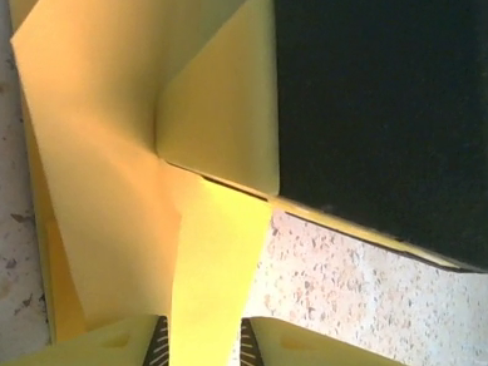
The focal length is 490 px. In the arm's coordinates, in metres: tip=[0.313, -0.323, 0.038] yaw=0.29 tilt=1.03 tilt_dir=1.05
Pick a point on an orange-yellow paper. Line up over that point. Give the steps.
Orange-yellow paper: pixel (157, 241)
Where the gripper would land: (111, 322)
Error right in the image ≈ 0.011 m
Error up in the image ≈ 0.019 m
Image right, in the arm's axes = (cos(yaw), sin(yaw)) = (cos(0.29), sin(0.29)) = (0.958, 0.286)
Image up, in the arm's axes = (-sin(yaw), cos(yaw)) = (-0.286, 0.958)
Move = error right × image right + error up × image up = 0.011 × (0.958, 0.286) + 0.019 × (-0.286, 0.958) = (0.005, 0.021) m
Goal = tip + move = (0.313, -0.323) + (0.005, 0.021) = (0.318, -0.302) m
Length of the move = √(0.005² + 0.021²) = 0.022 m
Already lined up (within 0.02 m)? 0.022 ≥ 0.02, so no
